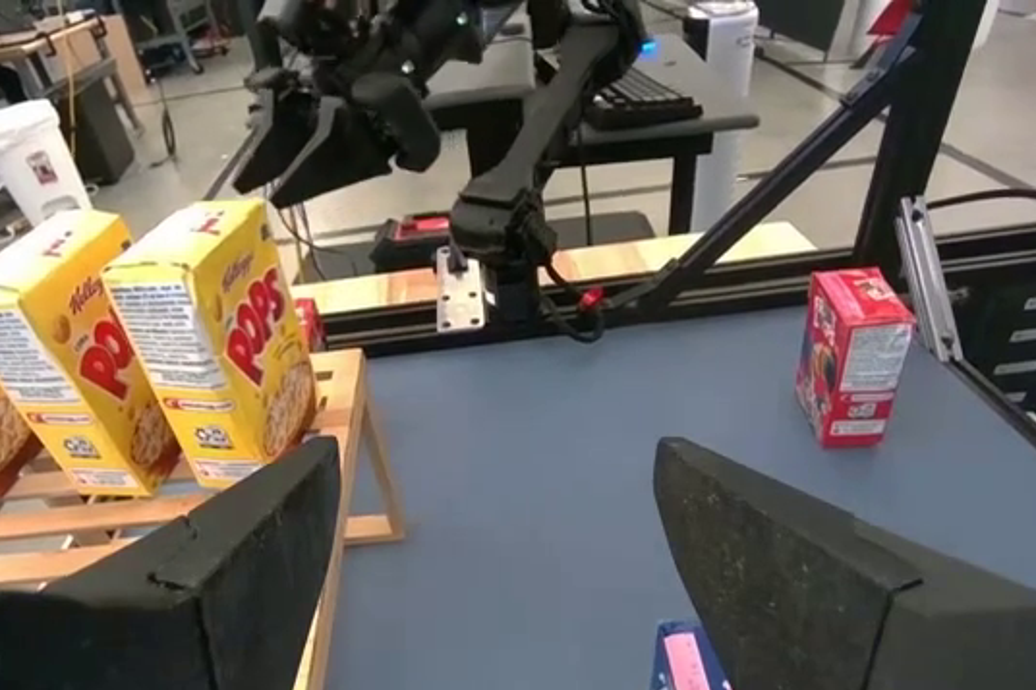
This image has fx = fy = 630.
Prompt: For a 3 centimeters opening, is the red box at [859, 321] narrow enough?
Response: No

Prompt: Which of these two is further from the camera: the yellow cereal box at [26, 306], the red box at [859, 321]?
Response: red box

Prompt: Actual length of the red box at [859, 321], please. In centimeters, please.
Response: 13.3

